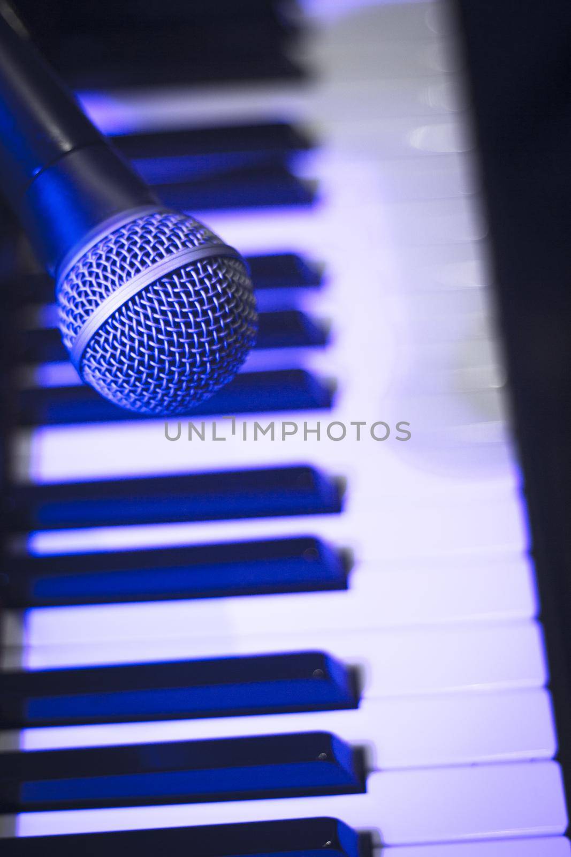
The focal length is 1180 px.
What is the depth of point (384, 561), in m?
0.333
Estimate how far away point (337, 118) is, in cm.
38.0
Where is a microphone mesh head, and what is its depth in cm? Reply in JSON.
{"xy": [160, 315], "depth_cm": 27.6}
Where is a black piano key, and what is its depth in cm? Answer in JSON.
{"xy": [175, 498], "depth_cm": 33.7}
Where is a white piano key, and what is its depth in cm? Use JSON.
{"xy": [364, 724], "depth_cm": 32.0}
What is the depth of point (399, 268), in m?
0.364
